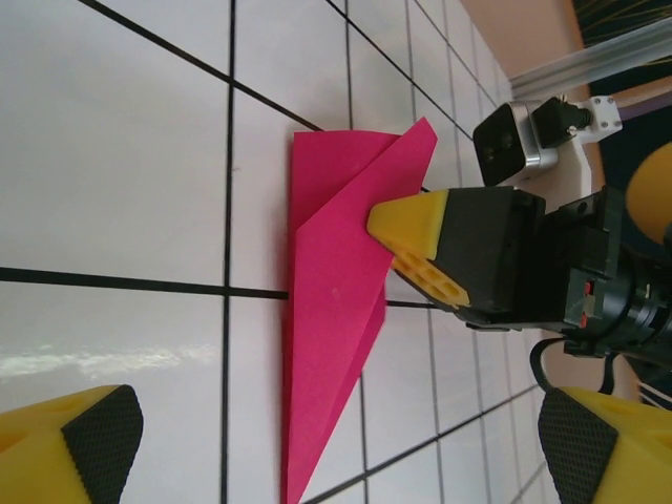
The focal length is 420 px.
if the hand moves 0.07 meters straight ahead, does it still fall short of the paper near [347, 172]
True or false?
True.

